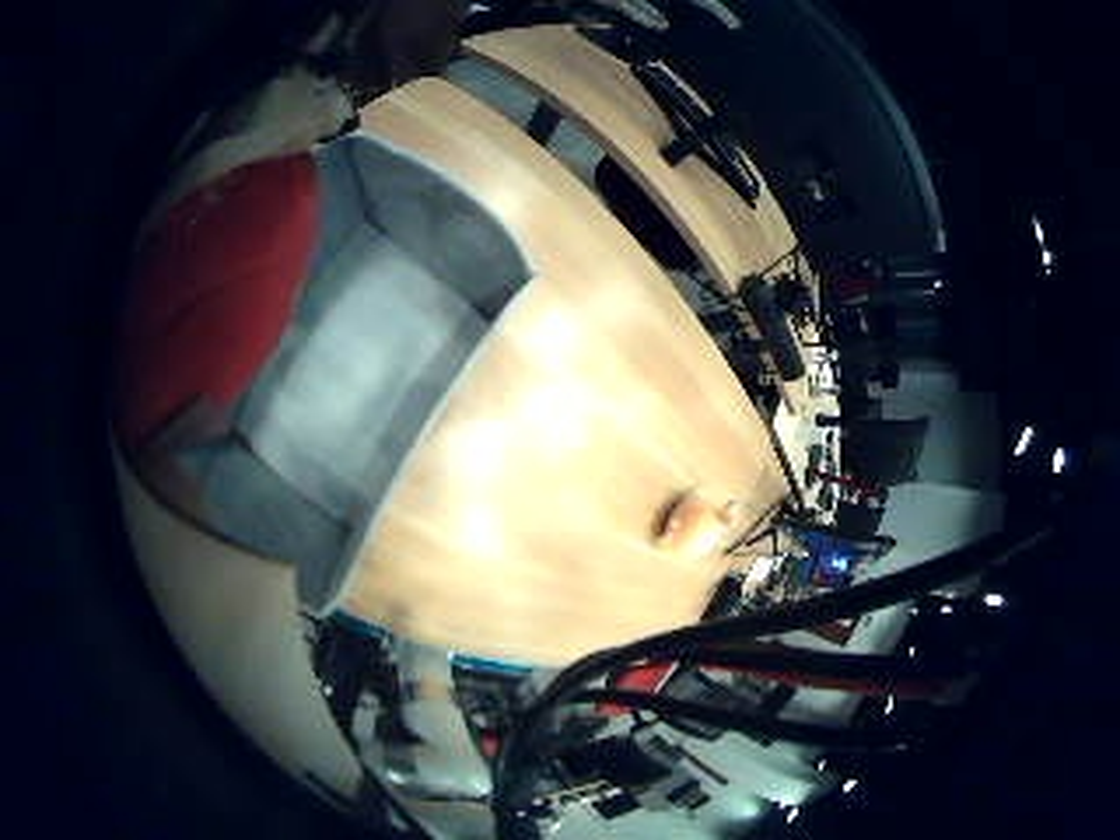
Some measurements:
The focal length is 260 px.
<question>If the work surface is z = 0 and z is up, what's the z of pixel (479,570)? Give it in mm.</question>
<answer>0 millimeters</answer>
